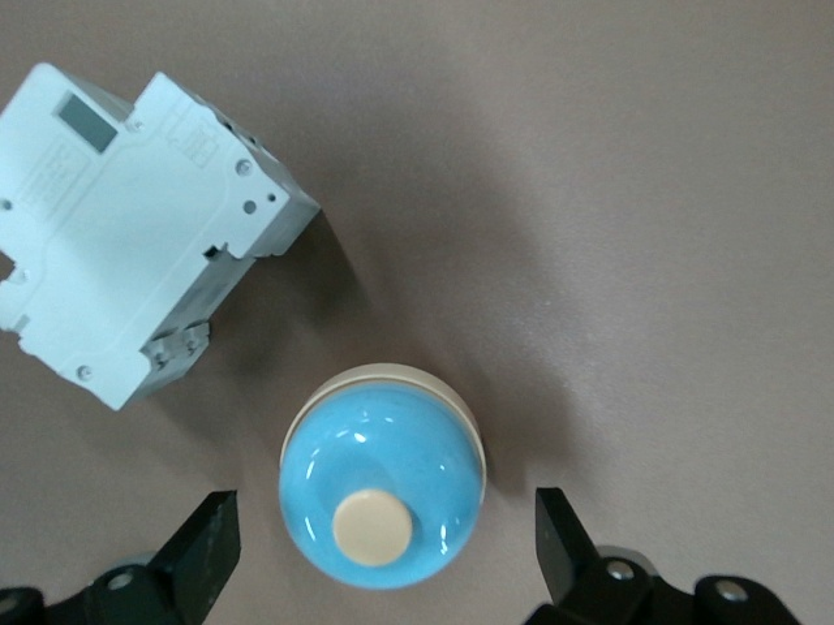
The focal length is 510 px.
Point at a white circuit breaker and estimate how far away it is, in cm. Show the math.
Location: (140, 207)
Opposite edges: (17, 333), (206, 102)
Apparent span = sqrt((206 - 17)^2 + (333 - 102)^2) = 298 px
Real span ≈ 7.5 cm
Depth = focal length * real span / apparent span = 510 * 7.5 / 298 = 12.8 cm
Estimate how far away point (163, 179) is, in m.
0.120
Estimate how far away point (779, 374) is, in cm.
15.7
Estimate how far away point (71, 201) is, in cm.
12.1
